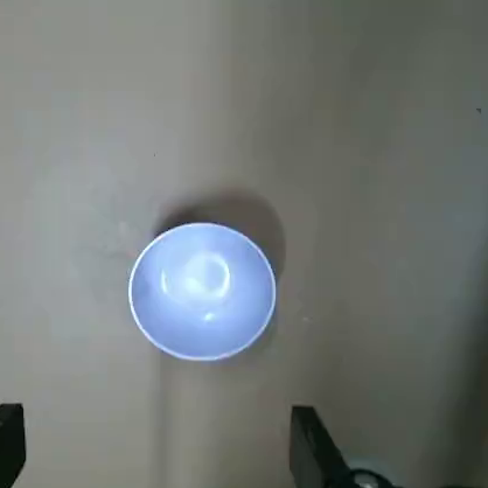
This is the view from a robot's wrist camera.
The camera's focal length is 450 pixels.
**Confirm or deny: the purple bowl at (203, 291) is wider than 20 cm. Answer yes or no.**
No

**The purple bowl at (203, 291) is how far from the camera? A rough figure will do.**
0.47 m

